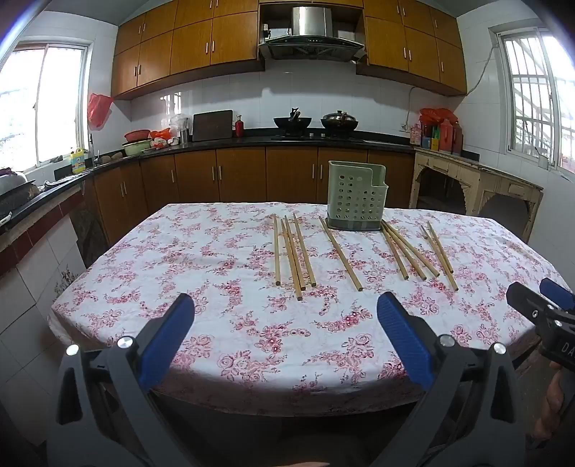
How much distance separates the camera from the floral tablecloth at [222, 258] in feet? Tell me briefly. Depth: 1.2 feet.
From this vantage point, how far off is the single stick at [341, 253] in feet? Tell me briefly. It's about 1.3 feet away.
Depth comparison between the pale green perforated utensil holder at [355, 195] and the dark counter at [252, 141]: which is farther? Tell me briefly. The dark counter is farther.
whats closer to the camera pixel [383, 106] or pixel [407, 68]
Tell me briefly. Pixel [407, 68] is the nearer one.
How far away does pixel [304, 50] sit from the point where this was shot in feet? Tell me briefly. It's about 4.6 feet away.
